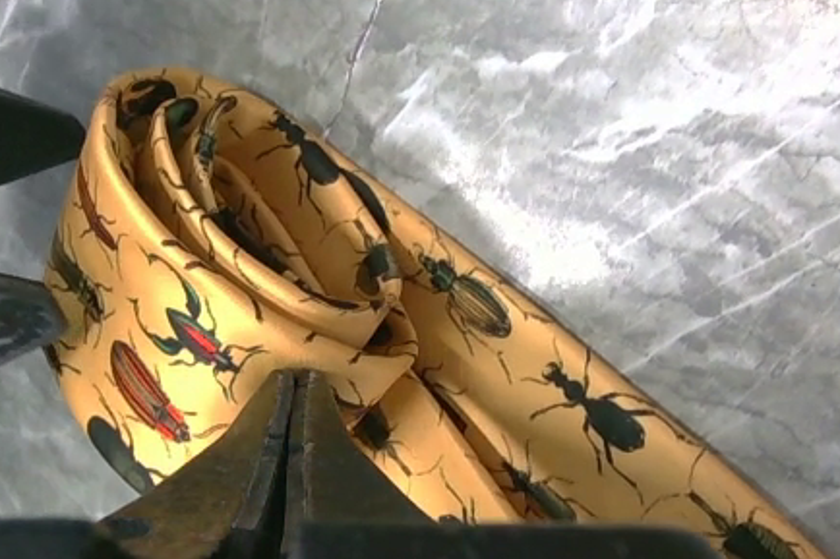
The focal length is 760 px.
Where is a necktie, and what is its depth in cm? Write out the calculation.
Pixel: (227, 252)
Opposite edges: (54, 237), (787, 520)
Apparent size = sqrt((787 - 54)**2 + (520 - 237)**2) = 786 px
Physical size ~ 15.7 cm
Depth = focal length * physical size / apparent size = 760 * 15.7 / 786 = 15.2 cm
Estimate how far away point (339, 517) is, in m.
0.08
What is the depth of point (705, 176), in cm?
12.9
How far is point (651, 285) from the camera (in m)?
0.14
